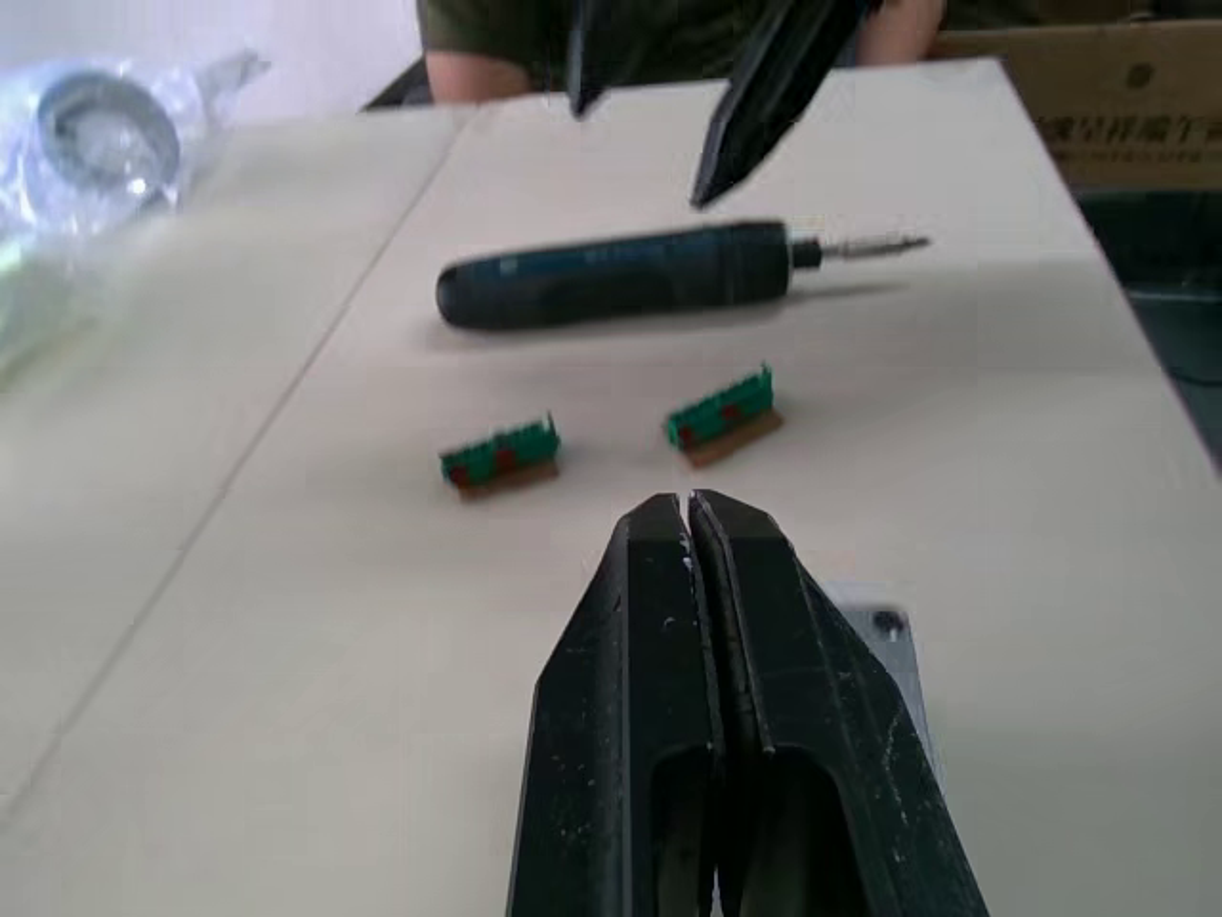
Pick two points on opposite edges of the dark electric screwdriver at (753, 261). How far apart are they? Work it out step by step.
Actual span ≈ 24.8 cm
Edges: (438, 303), (926, 239)
Span in the image = sqrt((926 - 438)^2 + (303 - 239)^2) = 492 px
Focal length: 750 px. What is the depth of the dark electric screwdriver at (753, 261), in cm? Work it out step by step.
Depth = focal length * actual span / span in the image = 750 * 24.8 / 492 = 37.8 cm
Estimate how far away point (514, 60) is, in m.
0.692
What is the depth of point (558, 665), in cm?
6.5
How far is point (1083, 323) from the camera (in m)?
0.328
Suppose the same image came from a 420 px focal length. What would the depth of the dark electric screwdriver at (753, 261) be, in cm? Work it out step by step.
Depth = focal length * actual span / span in the image = 420 * 24.8 / 492 = 21.2 cm
